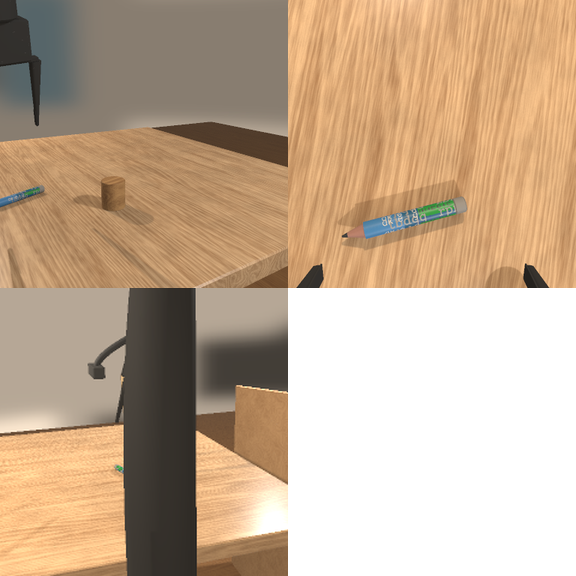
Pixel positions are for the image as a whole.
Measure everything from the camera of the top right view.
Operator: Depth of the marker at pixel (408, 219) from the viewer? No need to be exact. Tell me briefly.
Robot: Approximately 22 cm.
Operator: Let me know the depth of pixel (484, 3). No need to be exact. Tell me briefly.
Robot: Roughly 25 cm.
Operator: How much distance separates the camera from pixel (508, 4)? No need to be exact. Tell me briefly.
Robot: Roughly 26 cm from the viewpoint.
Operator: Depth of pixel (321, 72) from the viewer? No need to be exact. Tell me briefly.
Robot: Close to 23 cm.
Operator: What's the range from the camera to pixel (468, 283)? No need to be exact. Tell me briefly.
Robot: Roughly 24 cm from the viewpoint.
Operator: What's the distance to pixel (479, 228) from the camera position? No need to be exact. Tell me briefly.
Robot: I'd estimate 25 cm.
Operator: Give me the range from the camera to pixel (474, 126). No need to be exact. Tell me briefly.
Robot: Depth: 25 cm.
